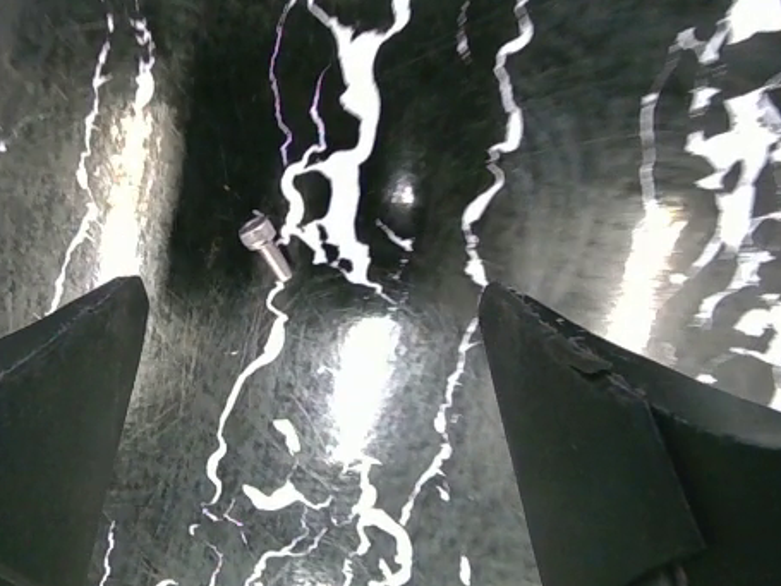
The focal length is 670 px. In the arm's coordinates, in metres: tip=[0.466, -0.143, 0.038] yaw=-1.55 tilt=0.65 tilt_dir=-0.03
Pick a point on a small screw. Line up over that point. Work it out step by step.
Small screw: at (256, 234)
Where the gripper would land: (310, 271)
Error right in the picture ≈ -0.013 m
Error up in the picture ≈ 0.011 m
Picture right, in the arm's axes = (cos(yaw), sin(yaw)) = (cos(-1.55), sin(-1.55)) = (0.021, -1.000)
Picture up, in the arm's axes = (-sin(yaw), cos(yaw)) = (1.000, 0.021)
Move = error right × picture right + error up × picture up = -0.013 × (0.021, -1.000) + 0.011 × (1.000, 0.021) = (0.011, 0.013) m
New position = tip + move = (0.466, -0.143) + (0.011, 0.013) = (0.477, -0.130) m
Distance to move = √(0.011² + 0.013²) = 0.017 m
Lined up to begin with (within 0.02 m)? 0.017 < 0.02, so yes
